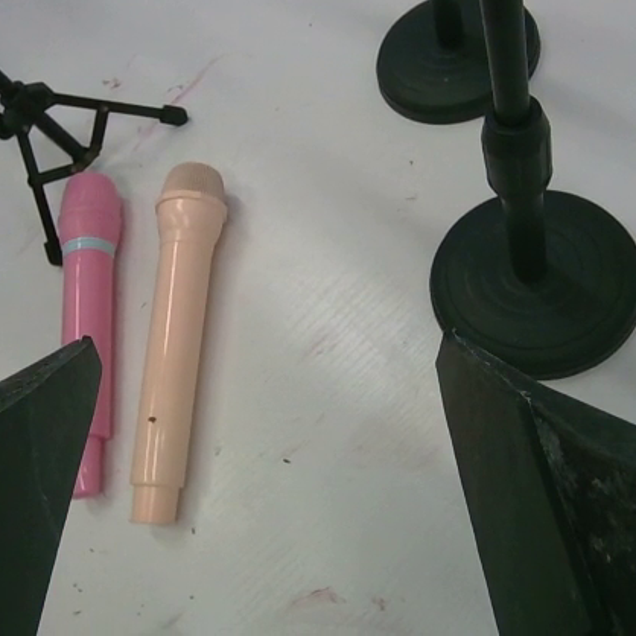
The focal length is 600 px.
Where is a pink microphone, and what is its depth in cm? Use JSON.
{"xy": [90, 221], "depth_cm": 43.3}
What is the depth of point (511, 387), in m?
0.107
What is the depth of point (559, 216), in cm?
32.8
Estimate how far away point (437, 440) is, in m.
0.316
